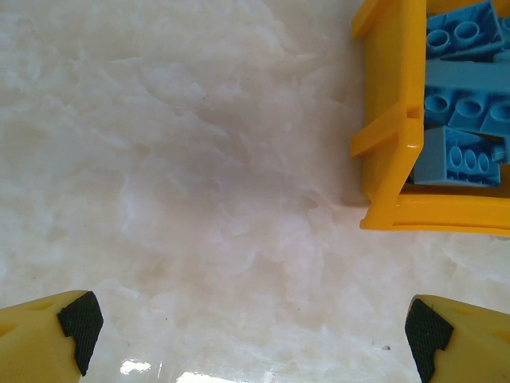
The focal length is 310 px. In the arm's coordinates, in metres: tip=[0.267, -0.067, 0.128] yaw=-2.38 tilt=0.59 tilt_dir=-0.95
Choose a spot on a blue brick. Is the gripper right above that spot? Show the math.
Blue brick: pixel (456, 157)
Going straight down, the gripper lands at: (235, 268)
Gap right in the image: about 0.129 m
Gap up in the image: about 0.067 m
Image right, in the arm's axes = (cos(yaw), sin(yaw)) = (cos(-2.38), sin(-2.38)) = (-0.724, -0.690)
Image up, in the arm's axes = (-sin(yaw), cos(yaw)) = (0.690, -0.724)
Move = gap right * image right + gap up * image up = 0.129 * (-0.724, -0.690) + 0.067 * (0.690, -0.724) = (-0.047, -0.138) m
Goal = tip + move = (0.267, -0.067) + (-0.047, -0.138) = (0.220, -0.205) m
Length of the move = sqrt((-0.047)^2 + (-0.138)^2) = 0.146 m
Lined up (within 0.02 m)? 0.146 >= 0.02, so no
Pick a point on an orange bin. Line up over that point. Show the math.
Orange bin: pixel (390, 25)
Going straight down, the gripper lands at: (235, 268)
Gap right in the image: about 0.087 m
Gap up in the image: about 0.144 m
Image right, in the arm's axes = (cos(yaw), sin(yaw)) = (cos(-2.38), sin(-2.38)) = (-0.724, -0.690)
Image up, in the arm's axes = (-sin(yaw), cos(yaw)) = (0.690, -0.724)
Move = gap right * image right + gap up * image up = 0.087 * (-0.724, -0.690) + 0.144 * (0.690, -0.724) = (0.036, -0.164) m
Goal = tip + move = (0.267, -0.067) + (0.036, -0.164) = (0.303, -0.231) m
Length of the move = sqrt(0.036^2 + (-0.164)^2) = 0.168 m
Lined up before moving (within 0.02 m)? 0.168 >= 0.02, so no
